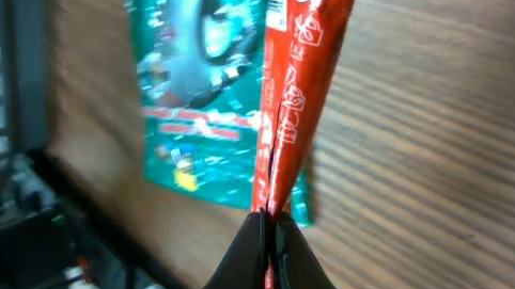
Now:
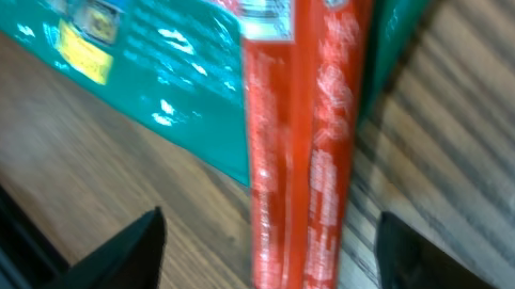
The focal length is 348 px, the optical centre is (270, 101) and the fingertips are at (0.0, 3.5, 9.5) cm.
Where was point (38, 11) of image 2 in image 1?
[165, 166]
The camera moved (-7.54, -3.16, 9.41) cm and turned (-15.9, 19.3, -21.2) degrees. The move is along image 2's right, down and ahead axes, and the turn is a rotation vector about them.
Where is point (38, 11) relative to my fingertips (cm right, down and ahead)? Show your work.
Match in image 1: (165, 166)
Lens distortion: small, but there's too little parallax to triangulate reliably
Depth ≈ 12.0 cm
Right of the camera = (x - centre x) × depth / focal length = (38 - 270) × 12.0 / 348 = -8.0 cm
Down from the camera = (y - centre y) × depth / focal length = (11 - 101) × 12.0 / 348 = -3.1 cm
From the fingertips = (right, down, depth) - fingertips = (-8.0, -3.1, 12.0) - (0.0, 3.5, 9.5) = (-8.0, -6.6, 2.5) cm
Between the fingers? no
